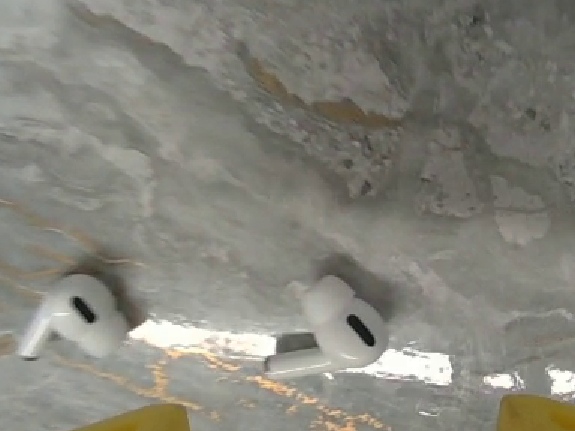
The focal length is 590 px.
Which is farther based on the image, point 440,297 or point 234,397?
point 234,397

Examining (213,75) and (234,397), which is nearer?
(213,75)

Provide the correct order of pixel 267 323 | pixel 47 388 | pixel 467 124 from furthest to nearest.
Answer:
pixel 47 388 > pixel 267 323 > pixel 467 124

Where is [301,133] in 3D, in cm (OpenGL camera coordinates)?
(0.3, 1.8, -13.3)

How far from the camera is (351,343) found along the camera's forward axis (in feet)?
0.420

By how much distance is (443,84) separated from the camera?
12.2 centimetres

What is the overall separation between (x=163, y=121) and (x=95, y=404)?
0.083 meters

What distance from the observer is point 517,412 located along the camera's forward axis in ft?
0.271

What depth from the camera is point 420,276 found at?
0.441 feet

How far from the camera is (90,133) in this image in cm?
14.6

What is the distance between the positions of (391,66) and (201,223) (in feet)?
0.193

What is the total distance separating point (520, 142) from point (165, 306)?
3.75 inches

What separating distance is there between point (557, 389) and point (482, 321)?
0.081 ft

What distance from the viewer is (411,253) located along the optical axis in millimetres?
133

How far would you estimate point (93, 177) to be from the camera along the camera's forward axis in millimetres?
149

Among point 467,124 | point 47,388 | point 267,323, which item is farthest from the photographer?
point 47,388

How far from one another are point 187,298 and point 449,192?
0.231ft

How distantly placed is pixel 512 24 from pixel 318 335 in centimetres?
7.9

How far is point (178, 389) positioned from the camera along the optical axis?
0.160 meters

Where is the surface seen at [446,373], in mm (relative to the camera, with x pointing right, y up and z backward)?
(39, -38, -139)

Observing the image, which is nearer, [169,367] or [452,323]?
[452,323]

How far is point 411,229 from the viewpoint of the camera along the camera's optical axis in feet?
0.433

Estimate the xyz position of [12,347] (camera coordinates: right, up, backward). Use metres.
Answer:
(-0.076, -0.037, -0.170)
